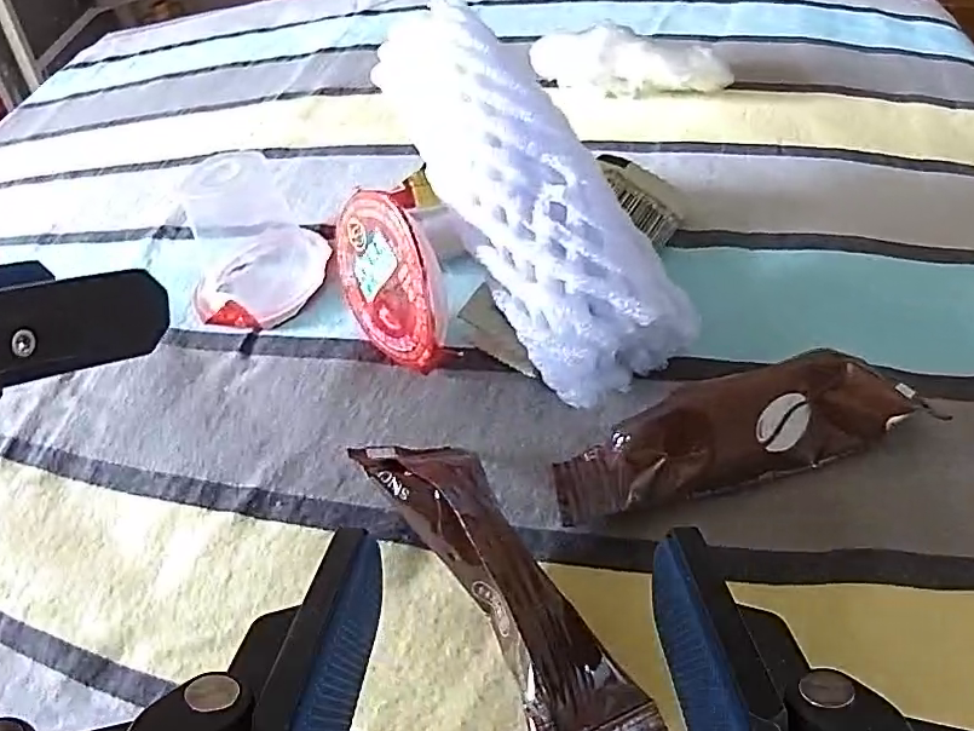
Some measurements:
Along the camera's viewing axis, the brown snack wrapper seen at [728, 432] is 0.147m out.
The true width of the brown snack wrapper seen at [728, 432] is 0.023m.
